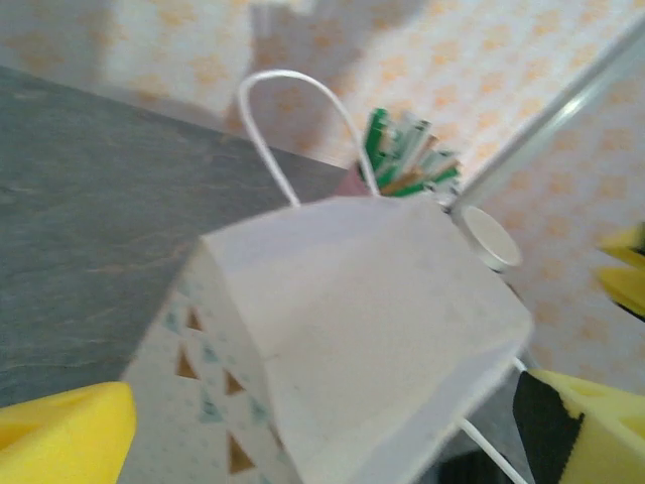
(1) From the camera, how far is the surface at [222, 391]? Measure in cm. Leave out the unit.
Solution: 15.7
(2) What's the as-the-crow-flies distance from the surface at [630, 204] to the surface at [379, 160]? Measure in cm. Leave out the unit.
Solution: 58.0
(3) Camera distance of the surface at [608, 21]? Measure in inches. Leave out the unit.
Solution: 28.6
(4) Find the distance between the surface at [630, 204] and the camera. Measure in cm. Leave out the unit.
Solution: 73.6
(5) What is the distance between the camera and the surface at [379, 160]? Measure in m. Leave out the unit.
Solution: 0.468
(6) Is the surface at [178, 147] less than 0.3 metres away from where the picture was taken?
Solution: no
